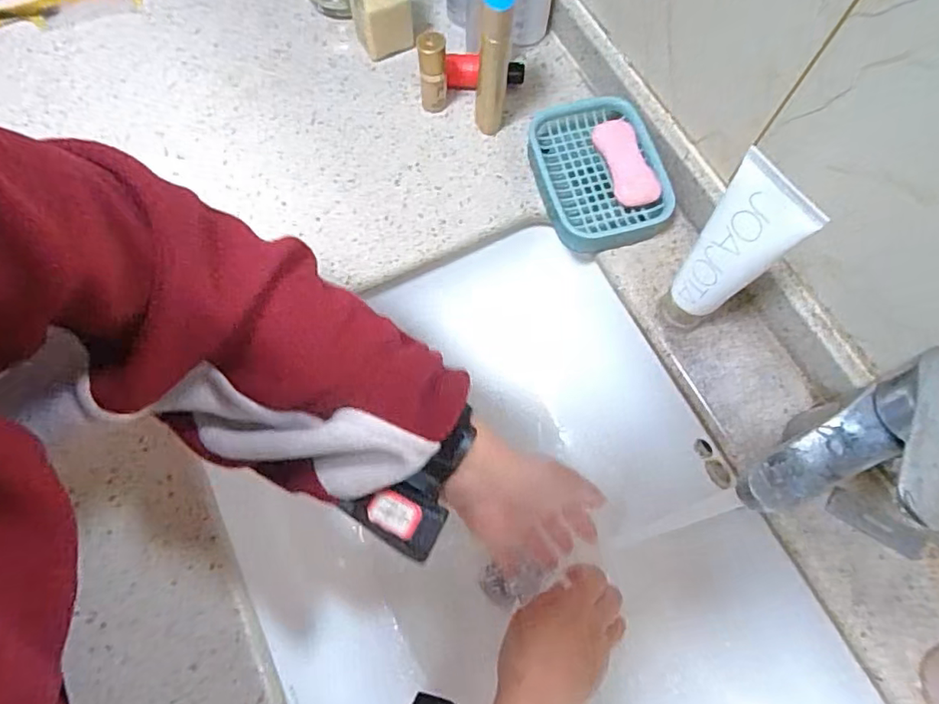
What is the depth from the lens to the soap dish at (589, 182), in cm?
52.1
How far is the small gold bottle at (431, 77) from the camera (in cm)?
52.9
